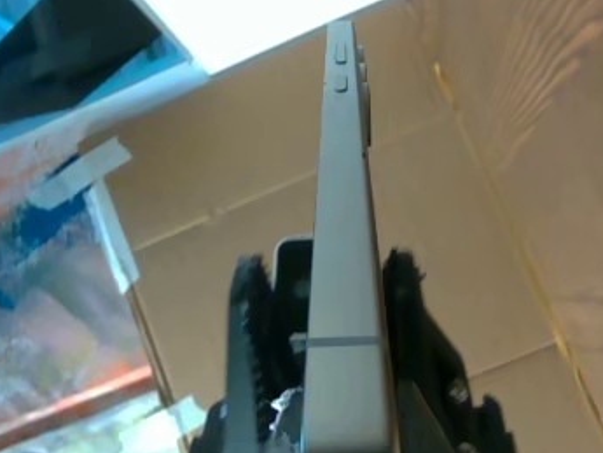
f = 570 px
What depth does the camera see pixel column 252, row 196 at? 90 cm.
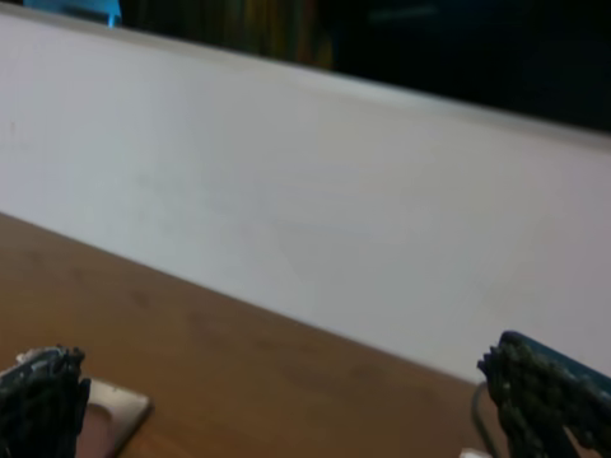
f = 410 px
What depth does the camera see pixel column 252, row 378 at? 48 cm.
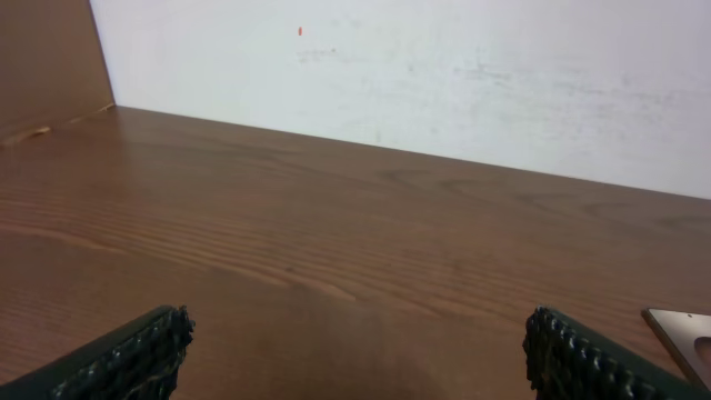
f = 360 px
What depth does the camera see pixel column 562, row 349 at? 8 cm.
